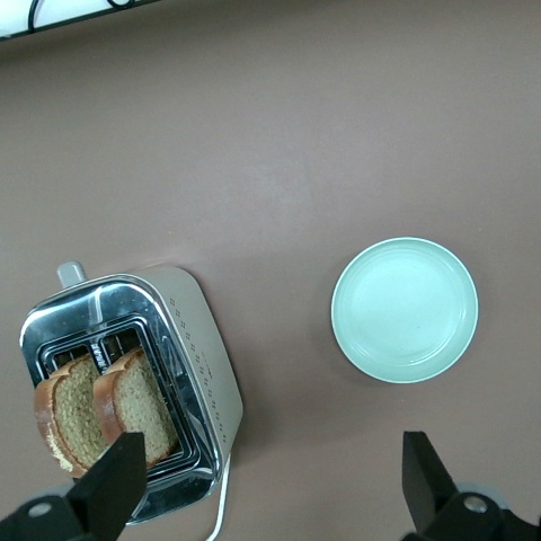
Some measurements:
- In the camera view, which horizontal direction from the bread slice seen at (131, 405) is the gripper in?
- Right.
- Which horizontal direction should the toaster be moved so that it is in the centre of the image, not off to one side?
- Right.
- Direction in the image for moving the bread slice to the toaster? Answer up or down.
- Up.
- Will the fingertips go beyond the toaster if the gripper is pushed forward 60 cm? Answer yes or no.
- Yes.
